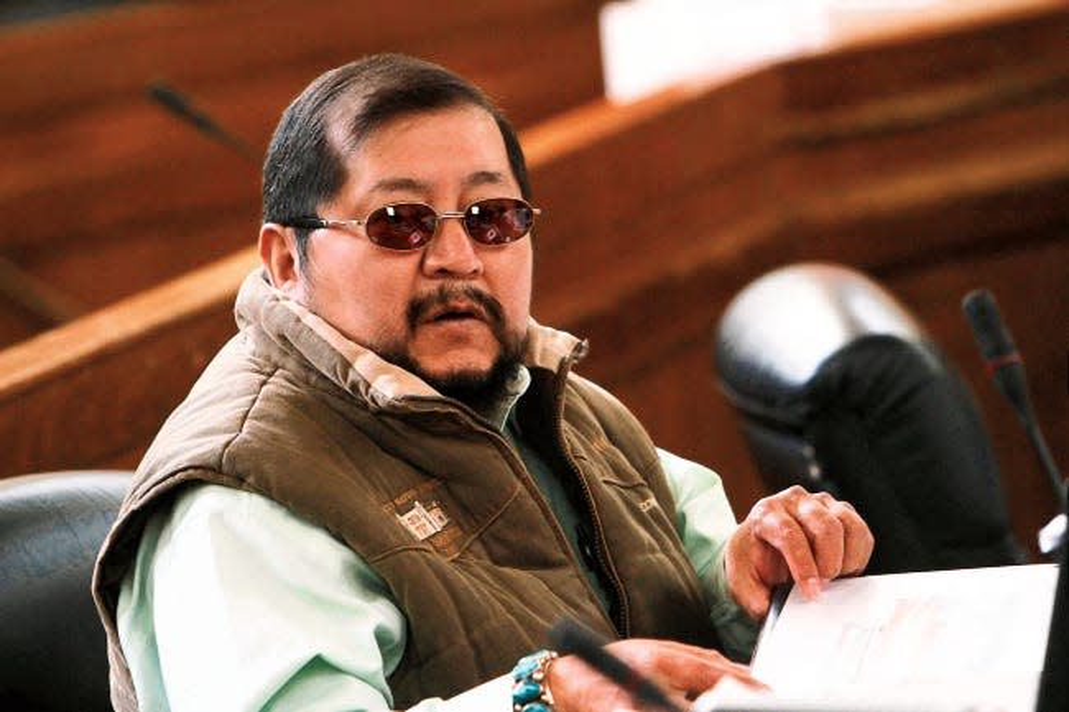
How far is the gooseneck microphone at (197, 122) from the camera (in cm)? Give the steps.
Edges: (149, 85), (259, 162)
True span parallel to the image plane: about 10.7 cm
Span in the image = sqrt((259 - 149)^2 + (162 - 85)^2) = 134 px
Focal length: about 6330 px
Depth = focal length * true span / span in the image = 6330 * 10.7 / 134 = 505.5 cm
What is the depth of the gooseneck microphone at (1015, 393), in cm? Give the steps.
Edges: (969, 292), (1063, 497)
True span parallel to the image plane: about 15.0 cm
Span in the image = sqrt((1063 - 969)^2 + (497 - 292)^2) = 226 px
Depth = focal length * true span / span in the image = 6330 * 15.0 / 226 = 420.1 cm
